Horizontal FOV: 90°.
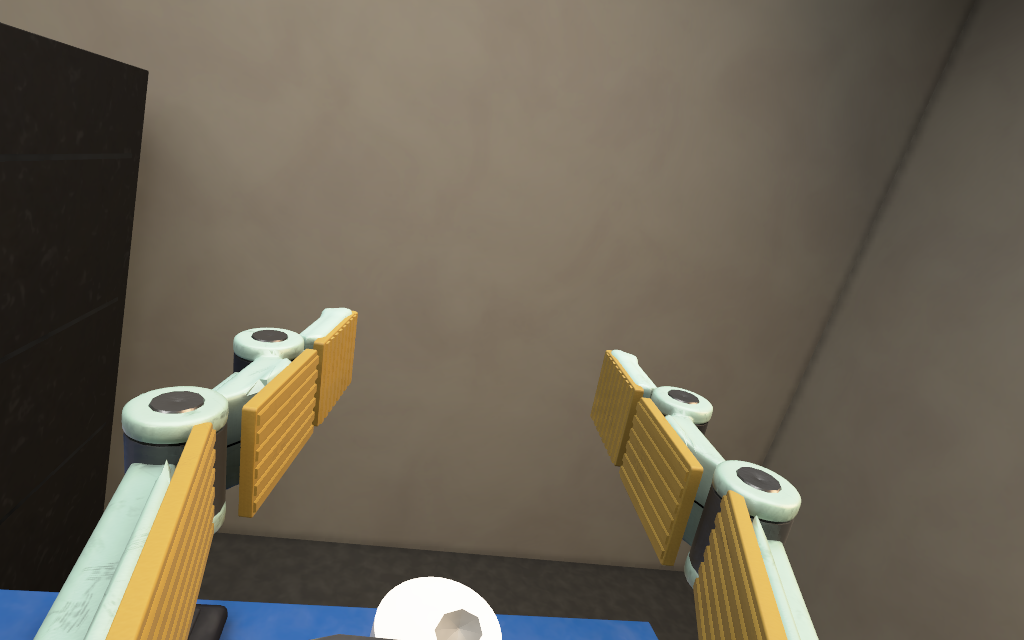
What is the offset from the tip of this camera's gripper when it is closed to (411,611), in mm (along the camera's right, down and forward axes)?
(-31, 103, 22)

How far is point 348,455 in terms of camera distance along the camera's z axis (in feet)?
5.63

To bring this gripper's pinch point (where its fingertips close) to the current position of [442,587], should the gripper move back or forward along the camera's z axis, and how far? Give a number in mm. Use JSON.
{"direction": "forward", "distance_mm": 40}

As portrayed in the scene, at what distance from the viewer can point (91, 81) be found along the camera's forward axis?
3.189 ft

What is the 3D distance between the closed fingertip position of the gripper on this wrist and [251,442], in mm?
92

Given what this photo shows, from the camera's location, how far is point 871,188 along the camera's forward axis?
1.83 m

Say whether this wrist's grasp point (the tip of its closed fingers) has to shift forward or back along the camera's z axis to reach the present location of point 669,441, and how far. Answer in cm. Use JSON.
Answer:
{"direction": "back", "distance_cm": 5.3}

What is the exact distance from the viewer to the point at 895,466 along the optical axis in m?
1.62

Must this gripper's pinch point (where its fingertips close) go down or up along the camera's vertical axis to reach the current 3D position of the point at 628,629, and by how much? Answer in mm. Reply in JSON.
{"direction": "down", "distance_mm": 477}

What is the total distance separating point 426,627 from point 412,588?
2.1cm

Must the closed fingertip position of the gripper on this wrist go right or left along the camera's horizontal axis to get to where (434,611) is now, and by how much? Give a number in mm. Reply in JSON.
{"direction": "left", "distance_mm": 21}

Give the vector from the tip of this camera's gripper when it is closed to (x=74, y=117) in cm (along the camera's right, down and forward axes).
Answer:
(-79.1, -39.8, 74.2)

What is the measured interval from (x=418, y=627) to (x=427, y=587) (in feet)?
0.07

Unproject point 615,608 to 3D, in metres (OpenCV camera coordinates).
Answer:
(0.380, 1.060, 1.888)

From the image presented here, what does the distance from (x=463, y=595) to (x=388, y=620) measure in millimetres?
38

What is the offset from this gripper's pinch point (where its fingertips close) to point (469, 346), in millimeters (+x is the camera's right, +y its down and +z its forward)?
(-126, 62, 1484)

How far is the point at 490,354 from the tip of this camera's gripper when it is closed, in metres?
1.51

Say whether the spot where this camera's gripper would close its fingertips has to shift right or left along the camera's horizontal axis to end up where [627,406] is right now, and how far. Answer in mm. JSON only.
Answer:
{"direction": "right", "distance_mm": 55}

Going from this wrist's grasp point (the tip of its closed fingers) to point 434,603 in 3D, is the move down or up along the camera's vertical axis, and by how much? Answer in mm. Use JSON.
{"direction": "down", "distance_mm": 103}

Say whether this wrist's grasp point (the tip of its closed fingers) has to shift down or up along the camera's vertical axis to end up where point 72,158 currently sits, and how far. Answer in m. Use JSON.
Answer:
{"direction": "up", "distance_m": 0.329}
